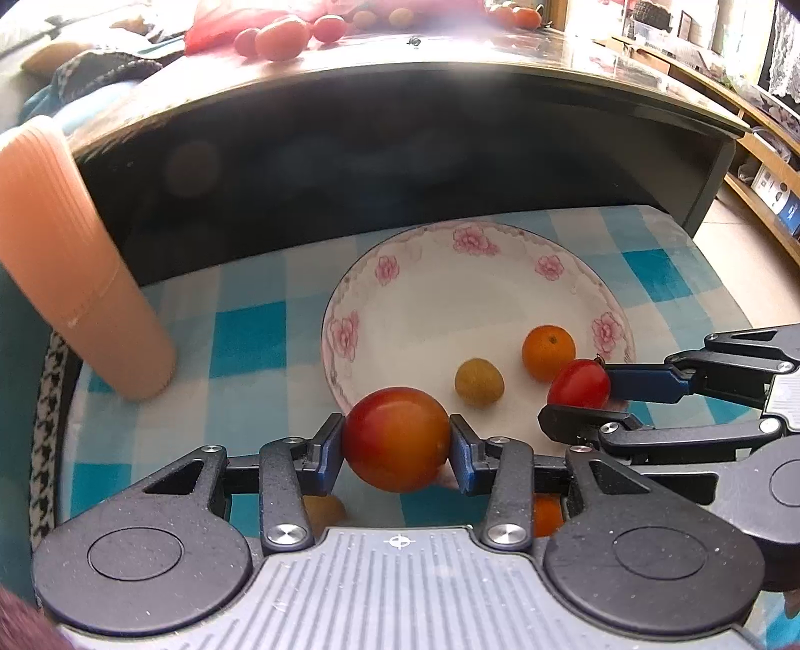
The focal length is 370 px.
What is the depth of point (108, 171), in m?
0.176
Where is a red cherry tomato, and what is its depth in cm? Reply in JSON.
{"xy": [395, 436], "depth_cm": 12.3}
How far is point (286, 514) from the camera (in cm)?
6.8
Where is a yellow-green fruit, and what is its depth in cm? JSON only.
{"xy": [479, 382], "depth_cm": 19.2}
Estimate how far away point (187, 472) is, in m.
0.085
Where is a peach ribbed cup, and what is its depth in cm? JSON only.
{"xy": [129, 341], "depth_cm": 17.9}
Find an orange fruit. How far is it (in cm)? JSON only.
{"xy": [548, 348], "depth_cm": 20.0}
